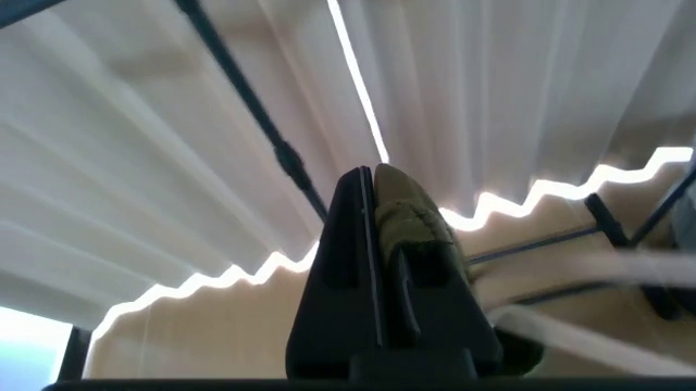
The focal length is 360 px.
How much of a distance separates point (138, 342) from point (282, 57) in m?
1.325

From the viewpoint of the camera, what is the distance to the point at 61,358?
1.375m

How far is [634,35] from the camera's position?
0.739 metres

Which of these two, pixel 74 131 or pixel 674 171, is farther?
pixel 674 171

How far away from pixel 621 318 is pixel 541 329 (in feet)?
0.684

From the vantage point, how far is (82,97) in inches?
27.37

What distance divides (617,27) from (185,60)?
851mm

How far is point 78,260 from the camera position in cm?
115.2

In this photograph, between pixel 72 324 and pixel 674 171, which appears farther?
pixel 72 324

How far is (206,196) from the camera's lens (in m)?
1.010

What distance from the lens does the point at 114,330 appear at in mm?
1488

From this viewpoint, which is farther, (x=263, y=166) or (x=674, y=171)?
(x=674, y=171)

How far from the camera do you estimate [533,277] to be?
3.630 ft

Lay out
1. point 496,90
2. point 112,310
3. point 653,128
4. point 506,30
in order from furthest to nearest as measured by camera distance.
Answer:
point 112,310
point 653,128
point 496,90
point 506,30

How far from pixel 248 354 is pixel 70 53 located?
1.050 m

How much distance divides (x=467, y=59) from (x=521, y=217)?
0.703 meters

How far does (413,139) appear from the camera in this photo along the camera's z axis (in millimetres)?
914

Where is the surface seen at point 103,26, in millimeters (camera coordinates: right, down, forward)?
(-382, -262, 578)

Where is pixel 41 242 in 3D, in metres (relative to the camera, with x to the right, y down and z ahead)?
(-0.869, 0.152, 1.039)

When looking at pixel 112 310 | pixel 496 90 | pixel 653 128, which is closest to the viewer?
pixel 496 90

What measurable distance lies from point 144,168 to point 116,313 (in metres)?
0.998

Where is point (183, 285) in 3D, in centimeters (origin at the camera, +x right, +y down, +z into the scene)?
(-64.7, 38.2, 145.6)

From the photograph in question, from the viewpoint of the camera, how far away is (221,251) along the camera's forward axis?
4.098 ft
